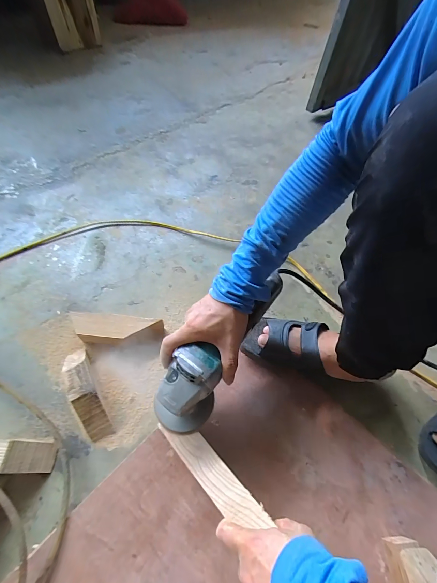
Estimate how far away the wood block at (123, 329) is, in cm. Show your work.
Endpoints: (72, 326), (164, 330)
True size ≈ 17.9 cm
Size in pixels = √((164 - 72)² + (330 - 326)²) = 92 px
Focal length ≈ 270 px
Depth = focal length · true size / size in pixels = 270 · 17.9 / 92 = 52.5 cm
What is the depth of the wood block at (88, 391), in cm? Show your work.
Endpoints: (69, 354), (99, 440)
True size ≈ 15.3 cm
Size in pixels = √((99 - 69)² + (440 - 354)²) = 91 px
Depth = focal length · true size / size in pixels = 270 · 15.3 / 91 = 45.4 cm
